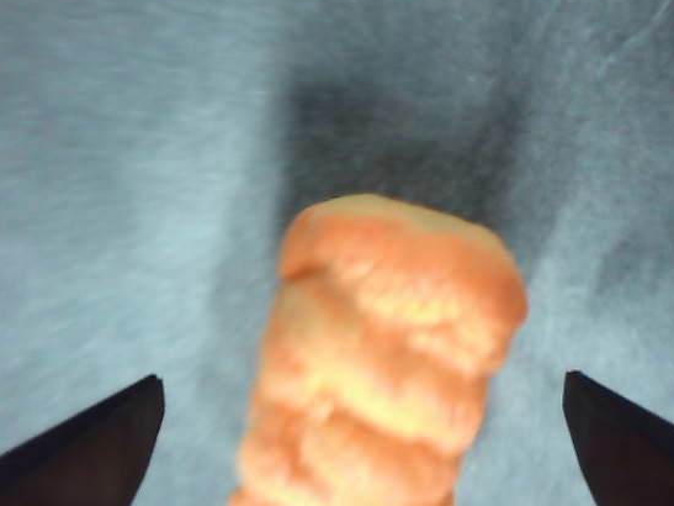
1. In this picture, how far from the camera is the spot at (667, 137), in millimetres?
130mm
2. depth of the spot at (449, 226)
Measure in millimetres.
112mm
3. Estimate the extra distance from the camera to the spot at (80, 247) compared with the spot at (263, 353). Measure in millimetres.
42mm
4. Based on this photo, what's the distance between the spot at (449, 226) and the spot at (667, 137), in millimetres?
63mm
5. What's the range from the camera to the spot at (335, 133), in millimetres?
144mm
